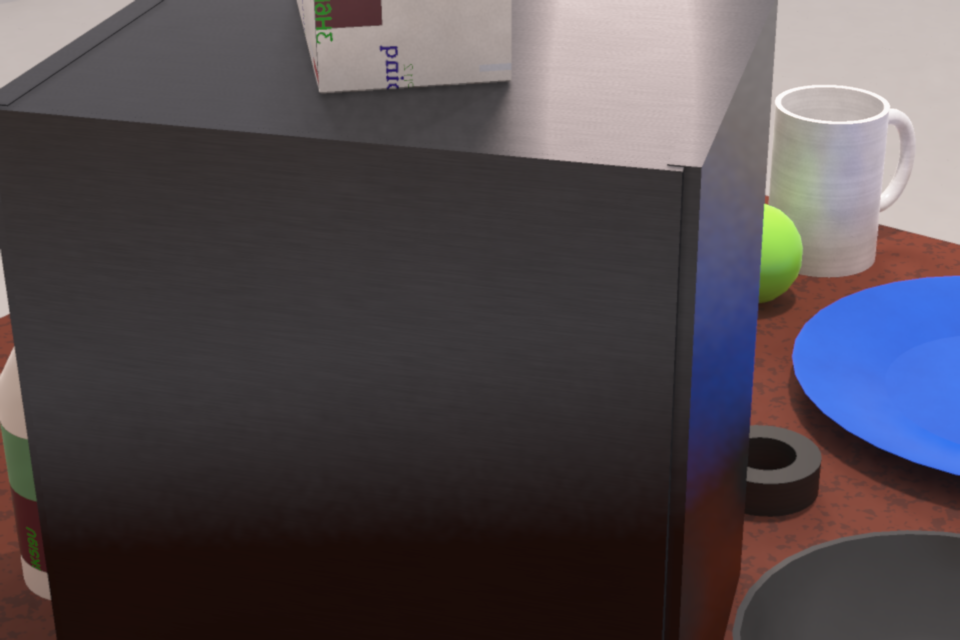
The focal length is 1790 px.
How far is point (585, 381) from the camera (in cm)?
58.0
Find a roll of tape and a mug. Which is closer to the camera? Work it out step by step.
Roll of tape: at (780, 472), depth ≈ 87.0 cm
Mug: at (836, 172), depth ≈ 108.0 cm
Depths: 87.0 < 108.0
Answer: roll of tape
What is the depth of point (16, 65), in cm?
399.1
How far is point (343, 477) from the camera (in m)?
0.623
